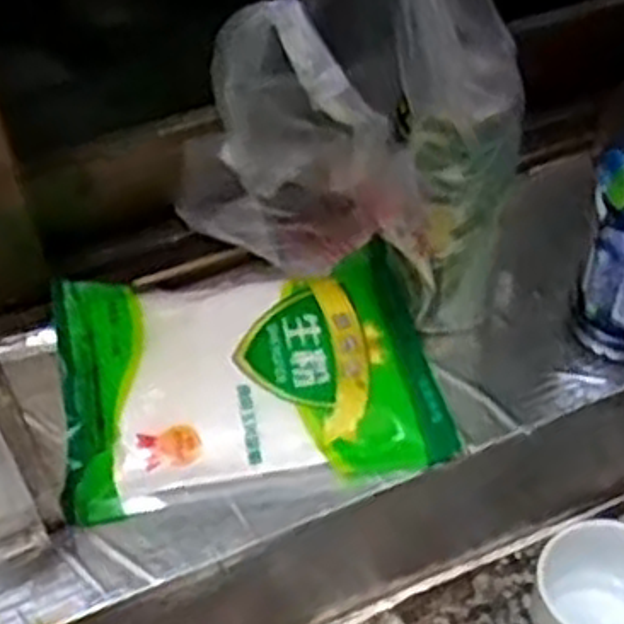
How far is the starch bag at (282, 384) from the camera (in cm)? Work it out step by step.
Opposite edges: (62, 498), (464, 445)
Actual size ≈ 23.2 cm
Apparent size = √((464 − 62)² + (498 − 445)²) = 405 px
Focal length ≈ 1100 px
Distance = focal length × actual size ÷ apparent size = 1100 × 23.2 ÷ 405 = 63.0 cm
